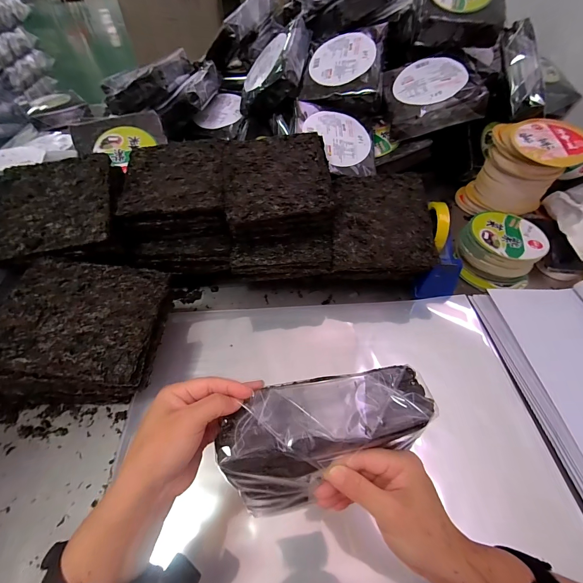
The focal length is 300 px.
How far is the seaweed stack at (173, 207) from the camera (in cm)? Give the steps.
Opposite edges: (179, 142), (178, 273)
Real size: about 25.3 cm
Size in the image = sqrt((179 - 178)^2 + (273 - 142)^2) = 131 px
Depth = focal length * real size / size in the image = 300 * 25.3 / 131 = 57.9 cm
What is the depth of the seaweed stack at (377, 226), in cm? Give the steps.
Opposite edges: (333, 227), (433, 227)
Real size: about 18.7 cm
Size in the image = 433 - 333 = 100 px
Depth = focal length * real size / size in the image = 300 * 18.7 / 100 = 56.1 cm
